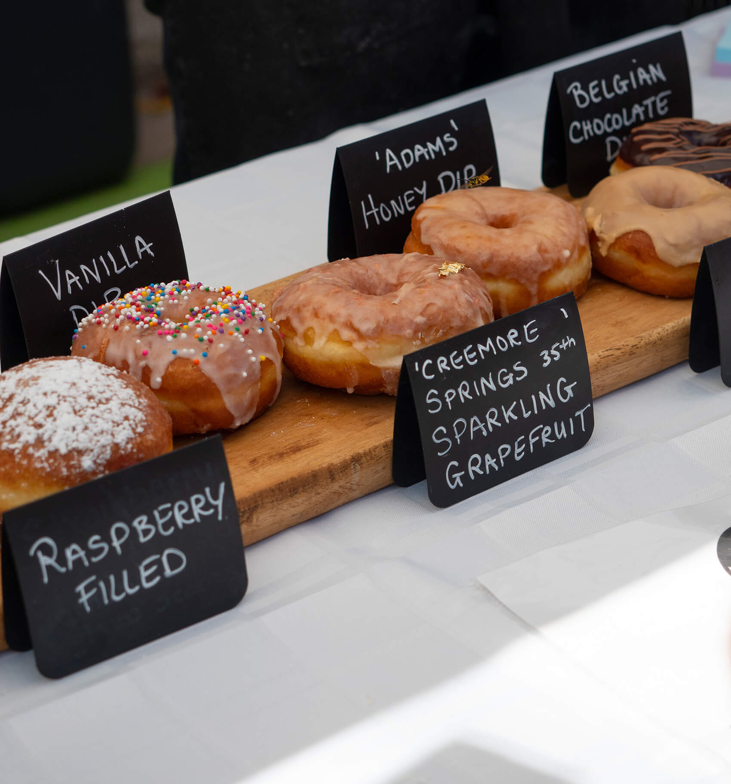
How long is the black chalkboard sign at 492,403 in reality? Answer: 0.097 metres.
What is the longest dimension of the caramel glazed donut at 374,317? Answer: 0.089 metres.
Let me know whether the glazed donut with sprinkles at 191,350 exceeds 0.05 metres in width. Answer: Yes.
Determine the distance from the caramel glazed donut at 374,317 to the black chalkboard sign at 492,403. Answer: 0.063 metres.
